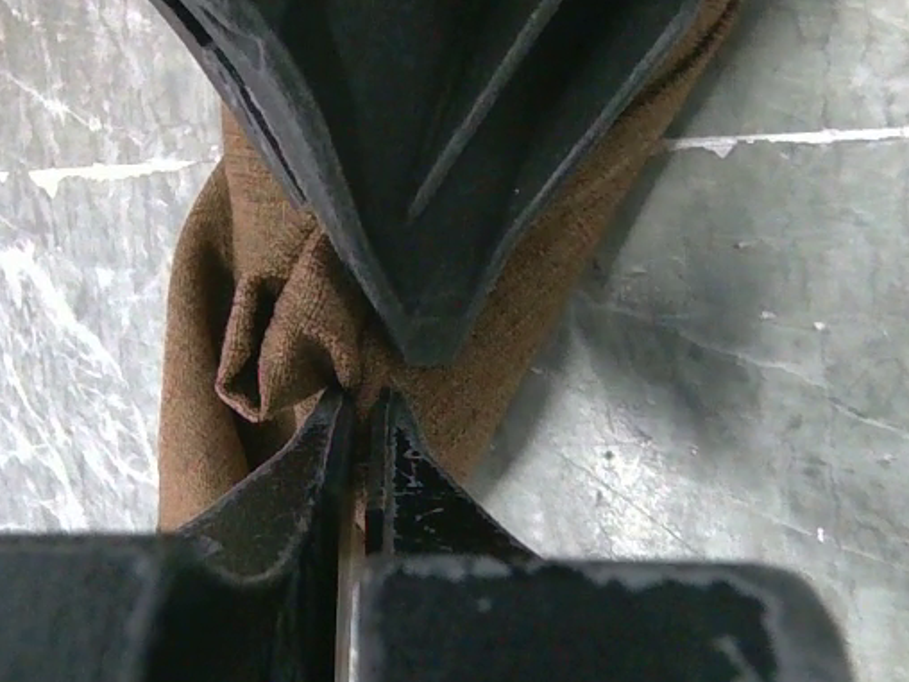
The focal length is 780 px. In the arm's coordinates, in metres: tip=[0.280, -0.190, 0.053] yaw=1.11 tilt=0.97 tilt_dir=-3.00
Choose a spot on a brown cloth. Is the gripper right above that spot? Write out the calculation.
Brown cloth: at (274, 333)
Going straight down, the gripper lands at: (427, 387)
Error right in the picture ≈ -0.007 m
Error up in the picture ≈ 0.016 m
Picture right, in the arm's axes = (cos(yaw), sin(yaw)) = (cos(1.11), sin(1.11)) = (0.445, 0.896)
Picture up, in the arm's axes = (-sin(yaw), cos(yaw)) = (-0.896, 0.445)
Move = error right × picture right + error up × picture up = -0.007 × (0.445, 0.896) + 0.016 × (-0.896, 0.445) = (-0.017, 0.001) m
Target = tip + move = (0.280, -0.190) + (-0.017, 0.001) = (0.263, -0.189) m
Distance to move = √((-0.017)² + 0.001²) = 0.017 m
Lined up (within 0.02 m)? 0.017 < 0.02, so yes
